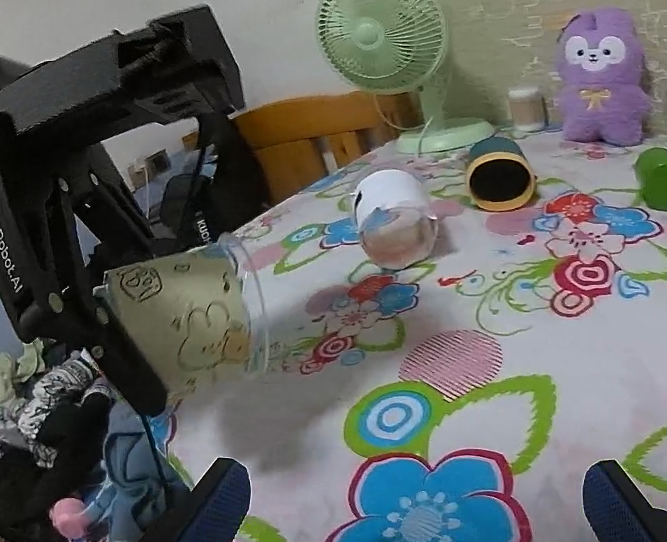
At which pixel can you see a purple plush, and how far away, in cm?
(600, 77), 46.9 cm

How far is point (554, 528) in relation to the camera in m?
0.13

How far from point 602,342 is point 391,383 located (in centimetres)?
12.5

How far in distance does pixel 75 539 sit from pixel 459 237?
0.85 m

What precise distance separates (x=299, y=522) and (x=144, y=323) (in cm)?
11.4

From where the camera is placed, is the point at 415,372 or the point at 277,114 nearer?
the point at 415,372

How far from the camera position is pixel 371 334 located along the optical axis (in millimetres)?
287

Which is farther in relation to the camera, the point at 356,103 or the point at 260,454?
the point at 356,103

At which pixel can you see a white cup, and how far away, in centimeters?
(394, 217), 32.1 centimeters

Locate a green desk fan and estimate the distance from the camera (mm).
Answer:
[384,28], 555 mm

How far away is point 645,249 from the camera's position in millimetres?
264

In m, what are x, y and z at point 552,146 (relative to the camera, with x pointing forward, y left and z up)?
(0.543, -0.301, 0.191)

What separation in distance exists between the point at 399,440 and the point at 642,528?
146 millimetres

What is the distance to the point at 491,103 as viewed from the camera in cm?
71.5

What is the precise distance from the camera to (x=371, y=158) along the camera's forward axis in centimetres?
73.7

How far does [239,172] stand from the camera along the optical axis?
1.17 metres

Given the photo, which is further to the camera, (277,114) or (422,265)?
(277,114)

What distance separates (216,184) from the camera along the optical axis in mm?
1130

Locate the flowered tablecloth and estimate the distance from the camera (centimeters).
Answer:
(559, 357), 20.8 centimeters

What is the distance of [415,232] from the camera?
1.087 ft

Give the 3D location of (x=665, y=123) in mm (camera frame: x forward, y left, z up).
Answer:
(494, -489, 258)

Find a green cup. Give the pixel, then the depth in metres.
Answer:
(663, 179), 0.296 metres
